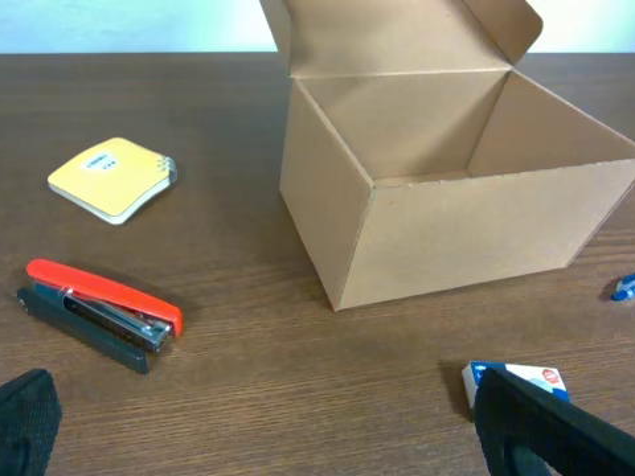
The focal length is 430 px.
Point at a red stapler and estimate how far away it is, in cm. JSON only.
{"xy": [117, 317], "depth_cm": 24.8}
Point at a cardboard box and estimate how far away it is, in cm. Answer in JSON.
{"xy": [466, 220], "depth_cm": 25.3}
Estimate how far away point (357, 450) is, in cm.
22.2
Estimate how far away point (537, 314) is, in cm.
29.5
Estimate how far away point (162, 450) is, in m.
0.215
